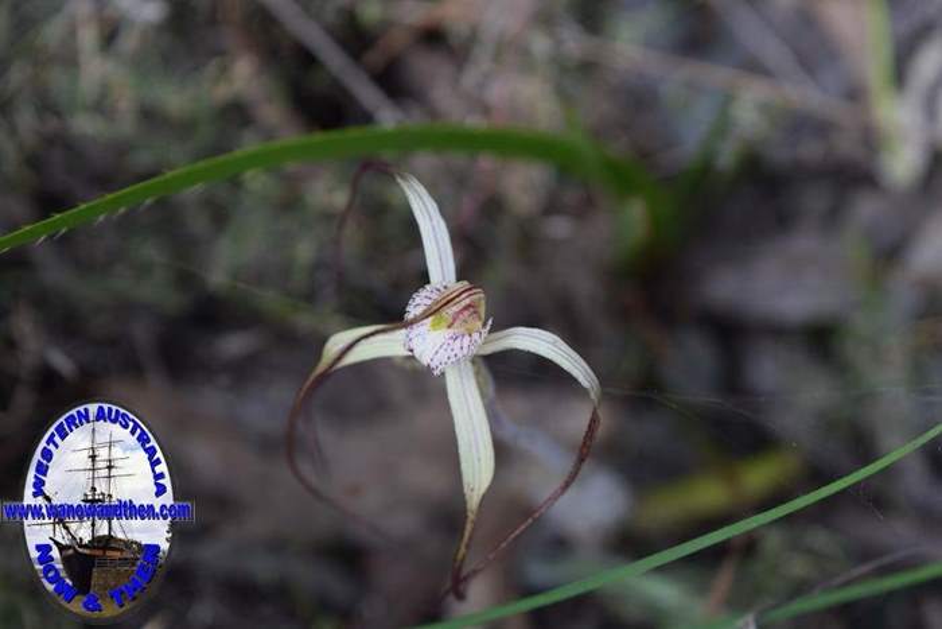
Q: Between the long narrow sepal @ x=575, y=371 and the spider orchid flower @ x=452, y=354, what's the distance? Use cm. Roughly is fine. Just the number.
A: 2
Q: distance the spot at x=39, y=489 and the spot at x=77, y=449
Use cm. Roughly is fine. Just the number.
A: 1
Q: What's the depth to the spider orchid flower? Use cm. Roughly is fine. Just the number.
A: 21
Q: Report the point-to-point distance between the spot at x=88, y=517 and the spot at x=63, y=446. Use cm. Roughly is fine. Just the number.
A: 1
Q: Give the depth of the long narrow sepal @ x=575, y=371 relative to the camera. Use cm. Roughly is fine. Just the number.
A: 21
